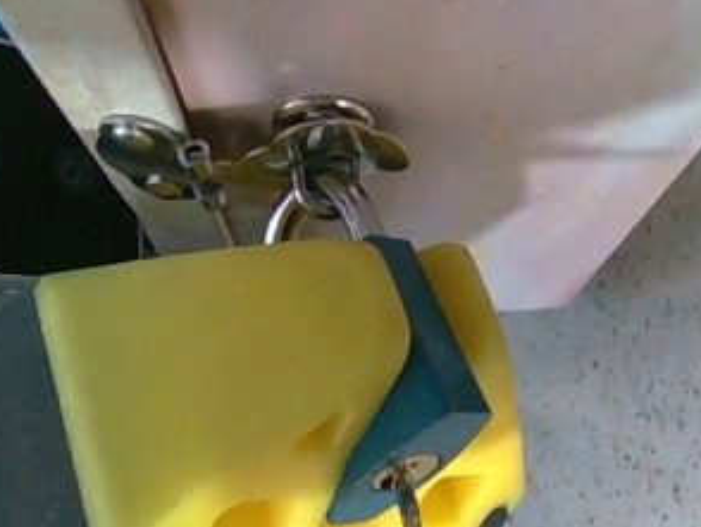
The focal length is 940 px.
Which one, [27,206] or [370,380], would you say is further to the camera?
[27,206]

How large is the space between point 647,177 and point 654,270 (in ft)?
0.195

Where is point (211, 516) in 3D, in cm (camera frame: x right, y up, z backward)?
(-1.4, -2.5, -9.1)

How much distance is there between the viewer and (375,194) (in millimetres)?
136

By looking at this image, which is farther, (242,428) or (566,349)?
(566,349)

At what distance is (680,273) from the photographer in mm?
188

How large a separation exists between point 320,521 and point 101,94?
0.051 metres

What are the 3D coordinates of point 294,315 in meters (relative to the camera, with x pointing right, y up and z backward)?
(-0.006, -0.005, -0.096)

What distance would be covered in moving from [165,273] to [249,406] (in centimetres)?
1.8

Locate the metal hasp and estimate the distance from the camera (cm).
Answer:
(323, 132), 10.8 cm

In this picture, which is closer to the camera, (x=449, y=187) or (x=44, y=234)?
(x=449, y=187)

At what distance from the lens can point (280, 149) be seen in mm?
111

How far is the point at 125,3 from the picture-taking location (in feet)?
0.277

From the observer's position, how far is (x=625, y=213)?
0.164 m

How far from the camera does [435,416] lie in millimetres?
93

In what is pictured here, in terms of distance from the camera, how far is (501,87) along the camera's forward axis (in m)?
0.108

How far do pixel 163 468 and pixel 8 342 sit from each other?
0.106 feet

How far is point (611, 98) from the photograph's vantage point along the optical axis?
0.114 meters

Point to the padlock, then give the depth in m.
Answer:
(427,377), 0.094 m
